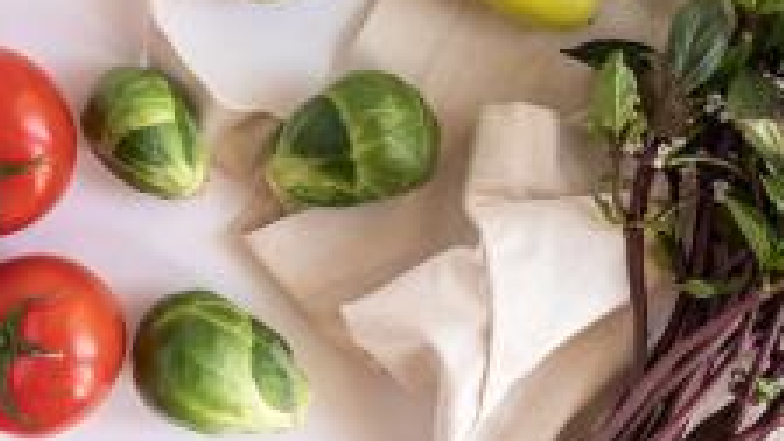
> For this image, determine the depth of the brussels sprout at pixel <218, 369>. Answer in a sentence.
The brussels sprout at pixel <218, 369> is at a depth of 752 mm.
> Between pixel <404, 134> and the brussels sprout at pixel <218, 369>, how far is it? Answer in a sentence.
The estimated distance from pixel <404, 134> to the brussels sprout at pixel <218, 369> is 89 mm.
> Estimate depth: pixel <173, 169>. Answer in a sentence.
Looking through the camera, pixel <173, 169> is about 767 mm away.
> how far away is pixel <404, 134> from the camera in this shot
Answer in a sentence.
Along the camera's viewing axis, pixel <404, 134> is 764 mm out.
> Distance of pixel <166, 271> from the lens? Answer in a sentence.
The estimated depth of pixel <166, 271> from the camera is 793 mm.
> What depth does the camera see pixel <211, 246> at? Answer in a sentence.
Looking through the camera, pixel <211, 246> is about 794 mm away.
> Straight-line distance, pixel <173, 169> to pixel <166, 271>? Answer in a sentence.
A straight line from pixel <173, 169> to pixel <166, 271> would be 43 mm long.
